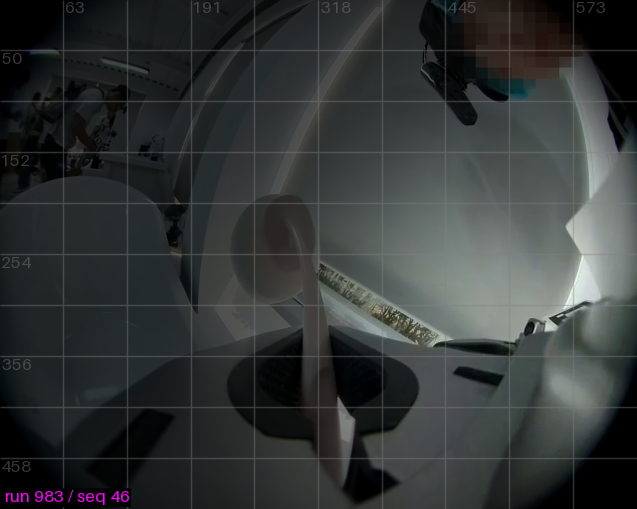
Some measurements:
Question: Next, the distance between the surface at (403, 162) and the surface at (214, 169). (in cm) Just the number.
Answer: 43.5

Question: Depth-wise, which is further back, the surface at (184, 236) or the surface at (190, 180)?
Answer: surface at (190, 180)

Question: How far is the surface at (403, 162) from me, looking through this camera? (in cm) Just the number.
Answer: 26.2

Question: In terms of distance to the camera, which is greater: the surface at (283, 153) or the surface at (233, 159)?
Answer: surface at (283, 153)

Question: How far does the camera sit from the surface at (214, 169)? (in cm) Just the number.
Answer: 29.9

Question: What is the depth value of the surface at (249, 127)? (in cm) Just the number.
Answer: 27.1

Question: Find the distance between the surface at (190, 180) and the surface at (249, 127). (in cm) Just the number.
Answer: 112.9

